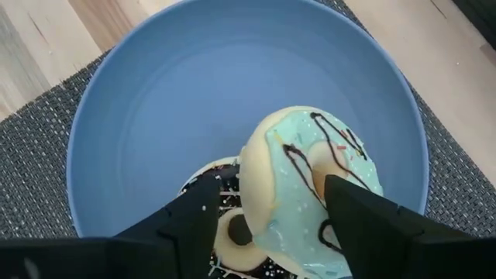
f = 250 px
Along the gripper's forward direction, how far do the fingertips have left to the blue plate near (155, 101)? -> 6.3 cm
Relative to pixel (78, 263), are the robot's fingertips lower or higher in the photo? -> Higher
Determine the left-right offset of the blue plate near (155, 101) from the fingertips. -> Left 7.1 cm
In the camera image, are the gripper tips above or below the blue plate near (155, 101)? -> Below
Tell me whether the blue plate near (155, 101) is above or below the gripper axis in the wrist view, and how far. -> Up 2.3 cm
